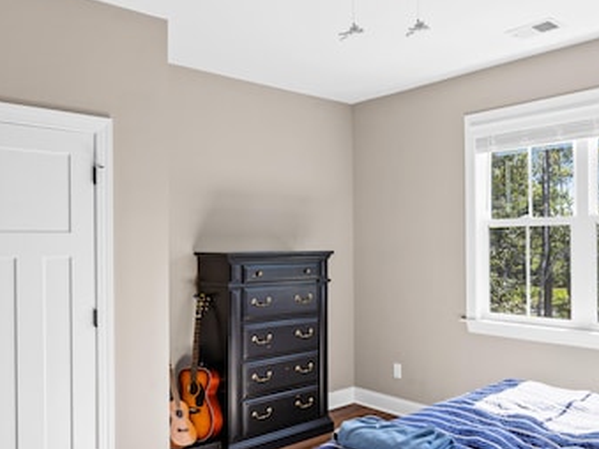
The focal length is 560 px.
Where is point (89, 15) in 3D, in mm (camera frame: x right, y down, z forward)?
(-1060, -1066, 3006)

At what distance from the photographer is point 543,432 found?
6.64 feet

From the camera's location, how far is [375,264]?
15.6ft

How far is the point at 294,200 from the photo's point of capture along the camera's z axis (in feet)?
15.0

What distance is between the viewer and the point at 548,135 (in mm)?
3544

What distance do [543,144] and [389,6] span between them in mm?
1448

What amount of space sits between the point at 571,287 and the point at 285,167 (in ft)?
7.63

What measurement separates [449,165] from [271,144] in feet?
4.60

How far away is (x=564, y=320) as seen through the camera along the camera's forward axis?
3504mm

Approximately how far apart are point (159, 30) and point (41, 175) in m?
1.05

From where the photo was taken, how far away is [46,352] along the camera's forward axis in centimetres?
281

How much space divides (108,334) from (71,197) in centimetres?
73

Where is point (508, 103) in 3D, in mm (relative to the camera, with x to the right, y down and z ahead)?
(1450, -836, 3779)

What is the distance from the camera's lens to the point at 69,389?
9.40ft

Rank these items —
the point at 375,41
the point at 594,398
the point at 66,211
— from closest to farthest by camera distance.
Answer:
the point at 594,398, the point at 66,211, the point at 375,41

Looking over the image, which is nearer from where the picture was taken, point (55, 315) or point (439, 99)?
point (55, 315)

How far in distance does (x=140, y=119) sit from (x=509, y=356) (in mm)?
2808

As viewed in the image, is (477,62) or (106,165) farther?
(477,62)

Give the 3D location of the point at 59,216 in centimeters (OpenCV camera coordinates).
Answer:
(-117, -3, 287)

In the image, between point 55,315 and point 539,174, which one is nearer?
point 55,315

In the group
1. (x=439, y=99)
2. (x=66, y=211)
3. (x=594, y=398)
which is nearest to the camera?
(x=594, y=398)

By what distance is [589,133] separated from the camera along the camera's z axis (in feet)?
10.9

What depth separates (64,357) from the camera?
2858 mm
